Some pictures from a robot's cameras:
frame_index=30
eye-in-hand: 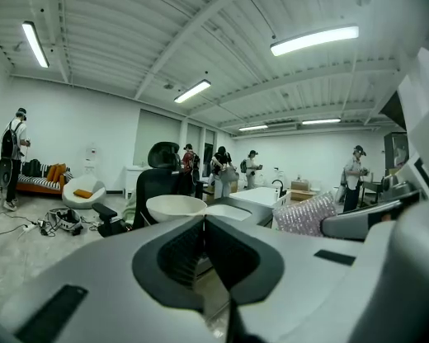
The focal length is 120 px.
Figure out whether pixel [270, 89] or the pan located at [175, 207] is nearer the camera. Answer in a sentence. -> In this photo, of the pan located at [175, 207] and pixel [270, 89], the one closer to the camera is the pan located at [175, 207].
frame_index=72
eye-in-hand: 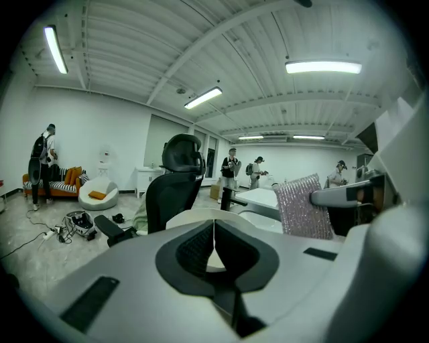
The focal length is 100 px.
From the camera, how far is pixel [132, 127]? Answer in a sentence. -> Pixel [132, 127] lies at roughly 2.32 m from the camera.
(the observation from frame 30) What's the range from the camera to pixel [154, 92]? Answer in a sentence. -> Seen from the camera, pixel [154, 92] lies at a depth of 2.69 m.
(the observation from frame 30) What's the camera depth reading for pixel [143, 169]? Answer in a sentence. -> The distance from the camera to pixel [143, 169] is 2.95 m.
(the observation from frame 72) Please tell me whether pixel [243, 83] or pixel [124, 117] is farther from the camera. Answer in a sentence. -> Of pixel [243, 83] and pixel [124, 117], the more distant from the viewpoint is pixel [124, 117].
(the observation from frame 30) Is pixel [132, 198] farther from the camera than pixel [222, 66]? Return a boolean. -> False
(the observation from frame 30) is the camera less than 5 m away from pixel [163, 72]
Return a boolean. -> True
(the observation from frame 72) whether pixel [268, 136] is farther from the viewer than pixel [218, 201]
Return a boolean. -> True
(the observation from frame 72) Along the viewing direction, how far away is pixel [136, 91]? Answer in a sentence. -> Pixel [136, 91] is at a depth of 1.91 m.
